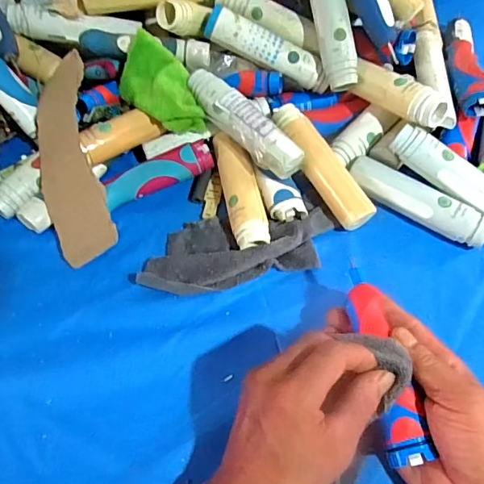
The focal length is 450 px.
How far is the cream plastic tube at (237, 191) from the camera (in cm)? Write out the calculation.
Edge pixels: (222, 132), (252, 246)
Actual size ≈ 11.8 cm
Apparent size = √((252 - 222)² + (246 - 132)²) = 118 px
Distance = focal length · actual size / apparent size = 450 · 11.8 / 118 = 45.0 cm
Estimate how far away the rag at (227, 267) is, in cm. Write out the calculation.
Edge pixels: (148, 259), (332, 228)
Actual size ≈ 17.5 cm
Apparent size = √((332 - 148)² + (259 - 228)²) = 187 px
Distance = focal length · actual size / apparent size = 450 · 17.5 / 187 = 42.1 cm
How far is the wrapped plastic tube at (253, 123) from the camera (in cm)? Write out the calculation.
Edge pixels: (191, 74), (296, 172)
Actual size ≈ 14.3 cm
Apparent size = √((296 - 191)² + (172 - 74)²) = 144 px
Distance = focal length · actual size / apparent size = 450 · 14.3 / 144 = 44.7 cm
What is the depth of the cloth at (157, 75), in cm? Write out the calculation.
Edge pixels: (125, 61), (206, 120)
Actual size ≈ 10.2 cm
Apparent size = √((206 - 125)² + (120 - 61)²) = 100 px
Distance = focal length · actual size / apparent size = 450 · 10.2 / 100 = 45.9 cm
